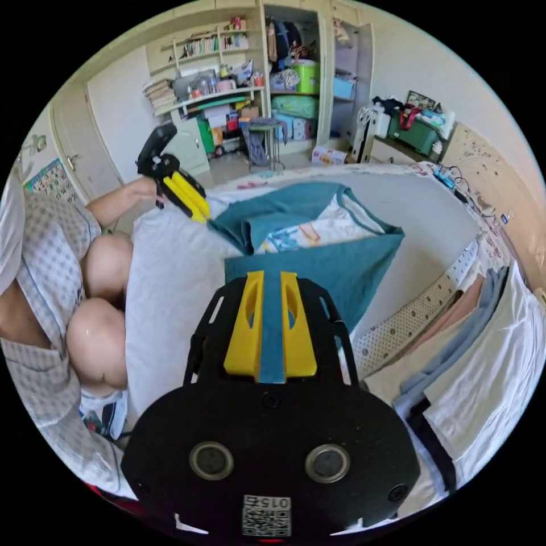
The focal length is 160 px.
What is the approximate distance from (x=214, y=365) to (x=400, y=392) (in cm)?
29.1

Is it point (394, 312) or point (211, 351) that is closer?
point (211, 351)

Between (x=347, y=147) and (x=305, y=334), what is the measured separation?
11.219 ft

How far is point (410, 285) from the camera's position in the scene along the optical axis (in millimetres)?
322

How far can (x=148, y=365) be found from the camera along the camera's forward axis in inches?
9.75

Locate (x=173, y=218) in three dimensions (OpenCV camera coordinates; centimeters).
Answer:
(-32.9, -20.1, 44.3)

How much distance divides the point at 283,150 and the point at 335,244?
8.578ft

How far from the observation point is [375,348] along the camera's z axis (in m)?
0.263

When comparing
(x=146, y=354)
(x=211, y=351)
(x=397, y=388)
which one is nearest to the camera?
(x=211, y=351)

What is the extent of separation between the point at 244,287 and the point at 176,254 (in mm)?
368

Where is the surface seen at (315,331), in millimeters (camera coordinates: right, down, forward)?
(20, 25, 75)

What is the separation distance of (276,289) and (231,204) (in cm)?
32.1

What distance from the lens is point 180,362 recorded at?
256 millimetres

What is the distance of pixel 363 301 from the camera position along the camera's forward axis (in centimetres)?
30.1

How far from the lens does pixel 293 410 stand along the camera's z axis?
0.042 m

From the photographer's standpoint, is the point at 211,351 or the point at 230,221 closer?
the point at 211,351

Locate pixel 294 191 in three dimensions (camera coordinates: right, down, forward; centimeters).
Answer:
(6.7, -29.5, 48.5)

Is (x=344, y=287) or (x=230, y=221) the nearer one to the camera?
(x=344, y=287)

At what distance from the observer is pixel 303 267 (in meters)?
0.343

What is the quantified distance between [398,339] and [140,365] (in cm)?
55.5

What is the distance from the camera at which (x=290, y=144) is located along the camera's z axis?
202.8cm

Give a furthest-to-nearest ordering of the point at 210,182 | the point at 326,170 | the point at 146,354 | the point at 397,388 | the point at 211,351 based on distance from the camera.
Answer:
the point at 210,182
the point at 326,170
the point at 146,354
the point at 397,388
the point at 211,351

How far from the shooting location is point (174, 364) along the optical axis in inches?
9.97
